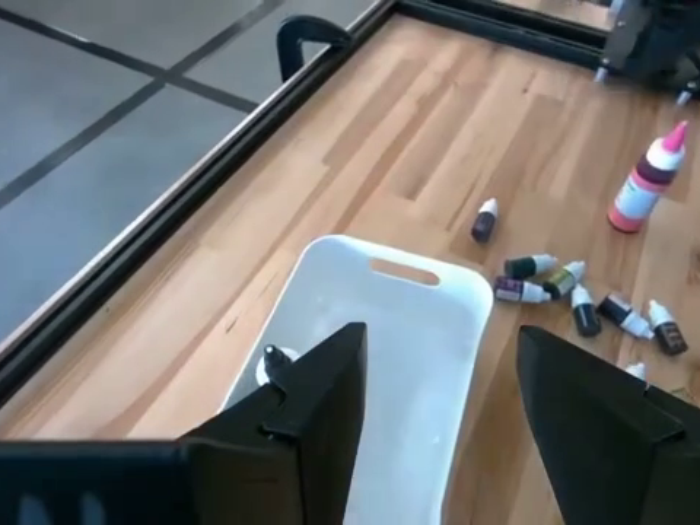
The gripper needs to line up with the bottle at (652, 175); what side-to-side move does that take, in cm? -> 20.6 to the right
the depth at the white square plastic tray at (425, 318), in cm? Number only. -> 39.4
How far forward until the jaws are level with the bottle at (652, 175), in cm? Number only. -> 32.5
